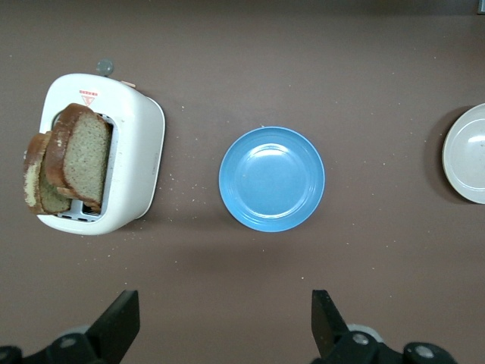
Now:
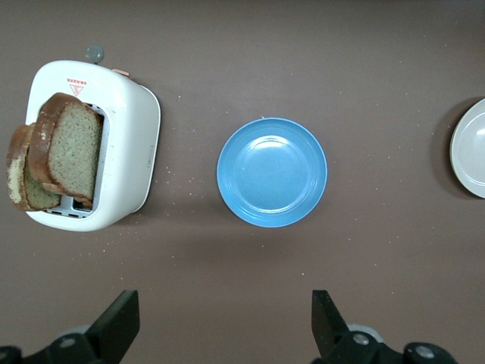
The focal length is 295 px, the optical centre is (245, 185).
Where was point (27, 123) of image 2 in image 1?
[42, 132]
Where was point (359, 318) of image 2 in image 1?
[359, 318]
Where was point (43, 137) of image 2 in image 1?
[59, 144]
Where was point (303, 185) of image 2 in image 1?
[302, 191]
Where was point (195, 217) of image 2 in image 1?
[198, 222]
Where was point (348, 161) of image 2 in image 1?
[344, 168]
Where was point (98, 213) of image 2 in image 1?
[105, 217]
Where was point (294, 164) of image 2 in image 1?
[293, 170]
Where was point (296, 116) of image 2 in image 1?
[294, 125]
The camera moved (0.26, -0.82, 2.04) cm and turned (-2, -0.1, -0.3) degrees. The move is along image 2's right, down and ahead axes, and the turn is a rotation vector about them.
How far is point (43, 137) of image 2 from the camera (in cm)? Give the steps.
In image 1: (59, 144)
Lens distortion: small
Without the rotation = (59, 144) rotated by (2, 0.1, 0.3) degrees = (59, 133)
Shift in x = 59 - 43 = 16 px
Pixels from centre = 59 - 245 = -186 px
Depth = (focal length * move right - pixels from centre * move ahead) / shift = (295 * 0.26 - (-186) * 2.04) / 16 = (76.7 - (-379.44)) / 16 = 456.14 / 16 = 28.5 cm
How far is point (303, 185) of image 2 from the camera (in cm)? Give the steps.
In image 1: (302, 191)
Lens distortion: small
Without the rotation = (302, 191) rotated by (2, 0.1, 0.3) degrees = (303, 181)
Shift in y = 181 - 185 = -4 px, too small to triangulate
Depth by eye ≈ 54.5 cm
